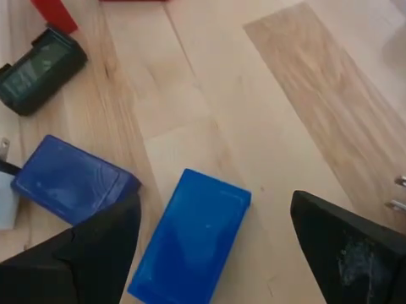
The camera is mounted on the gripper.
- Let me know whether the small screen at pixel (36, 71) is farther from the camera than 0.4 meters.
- nope
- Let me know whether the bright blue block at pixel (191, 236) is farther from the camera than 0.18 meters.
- nope
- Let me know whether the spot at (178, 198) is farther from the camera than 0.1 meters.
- yep
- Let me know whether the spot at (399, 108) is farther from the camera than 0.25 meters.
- nope
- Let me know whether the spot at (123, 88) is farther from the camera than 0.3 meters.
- nope
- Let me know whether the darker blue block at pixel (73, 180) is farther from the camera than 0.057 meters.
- yep
